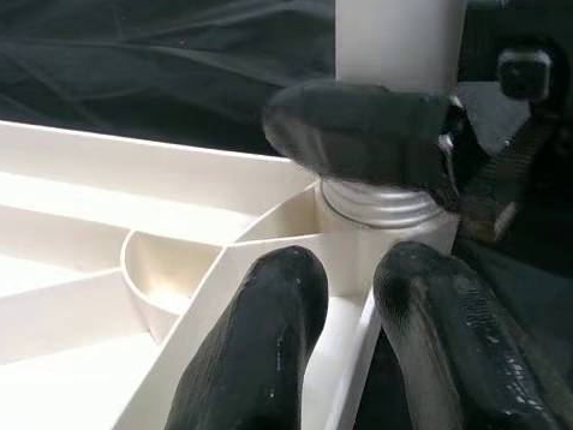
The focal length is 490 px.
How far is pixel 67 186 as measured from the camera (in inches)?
9.00

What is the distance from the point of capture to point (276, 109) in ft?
0.442

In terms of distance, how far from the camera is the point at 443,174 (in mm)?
103

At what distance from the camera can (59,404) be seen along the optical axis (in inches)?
5.91

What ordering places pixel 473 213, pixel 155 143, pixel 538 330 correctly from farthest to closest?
pixel 155 143 → pixel 538 330 → pixel 473 213

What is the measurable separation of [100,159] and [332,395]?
0.478 feet

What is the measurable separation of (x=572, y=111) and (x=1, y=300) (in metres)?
0.167

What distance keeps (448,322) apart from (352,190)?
0.281 feet

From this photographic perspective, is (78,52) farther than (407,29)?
Yes

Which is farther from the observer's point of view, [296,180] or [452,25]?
[296,180]

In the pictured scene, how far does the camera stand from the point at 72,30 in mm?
360

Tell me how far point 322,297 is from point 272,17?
12.77 inches

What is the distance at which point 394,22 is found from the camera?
124 mm

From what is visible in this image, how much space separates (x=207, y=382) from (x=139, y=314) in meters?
0.108

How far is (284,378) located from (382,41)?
98 mm

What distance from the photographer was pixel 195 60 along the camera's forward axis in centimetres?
30.8

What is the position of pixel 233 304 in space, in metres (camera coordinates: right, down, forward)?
(-0.008, 0.014, 0.076)

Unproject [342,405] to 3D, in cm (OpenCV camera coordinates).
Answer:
(1.4, 4.7, 11.5)

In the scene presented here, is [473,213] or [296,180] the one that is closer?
[473,213]

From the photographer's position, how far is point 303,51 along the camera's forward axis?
317mm

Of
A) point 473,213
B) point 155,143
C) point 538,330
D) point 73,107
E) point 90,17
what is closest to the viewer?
point 473,213

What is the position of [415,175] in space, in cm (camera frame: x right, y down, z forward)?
(2.9, -0.9, 10.9)

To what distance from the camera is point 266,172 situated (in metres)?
0.189
